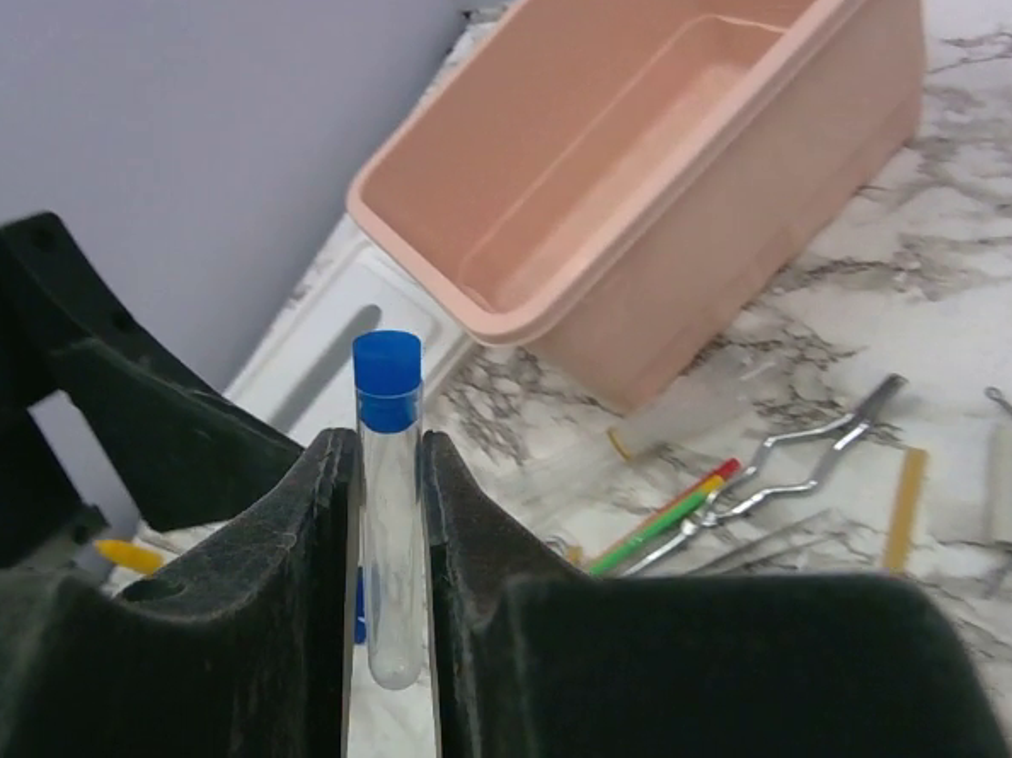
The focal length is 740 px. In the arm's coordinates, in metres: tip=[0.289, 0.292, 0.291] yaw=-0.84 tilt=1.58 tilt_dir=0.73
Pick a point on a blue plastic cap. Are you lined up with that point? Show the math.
Blue plastic cap: pixel (387, 363)
Where the gripper would land if lowered straight down: (776, 731)
Gap right in the image ≈ 0.013 m, ignoring height (the point only appears left of the landing spot because of the viewpoint)
Gap up in the image ≈ 0.004 m
Image right, in the arm's axes = (cos(yaw), sin(yaw)) = (cos(-0.84), sin(-0.84)) = (0.667, -0.745)
Image up, in the arm's axes = (-sin(yaw), cos(yaw)) = (0.745, 0.667)
Move = gap right · image right + gap up · image up = 0.013 · (0.667, -0.745) + 0.004 · (0.745, 0.667) = (0.012, -0.007) m
Target = tip + move = (0.289, 0.292) + (0.012, -0.007) = (0.301, 0.285) m
Distance to move = √(0.012² + (-0.007)²) = 0.014 m
Lined up (within 0.02 m)? 0.014 < 0.02, so yes
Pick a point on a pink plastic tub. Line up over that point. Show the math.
Pink plastic tub: pixel (747, 196)
Where the gripper would land if lowered straight down: (776, 731)
Gap right in the image ≈ 0.078 m, ignoring height (the point only appears left of the landing spot because of the viewpoint)
Gap up in the image ≈ 0.211 m
Image right, in the arm's axes = (cos(yaw), sin(yaw)) = (cos(-0.84), sin(-0.84)) = (0.667, -0.745)
Image up, in the arm's axes = (-sin(yaw), cos(yaw)) = (0.745, 0.667)
Move = gap right · image right + gap up · image up = 0.078 · (0.667, -0.745) + 0.211 · (0.745, 0.667) = (0.209, 0.083) m
Target = tip + move = (0.289, 0.292) + (0.209, 0.083) = (0.498, 0.375) m
Distance to move = √(0.209² + 0.083²) = 0.225 m
Already lined up (within 0.02 m)? 0.225 ≥ 0.02, so no
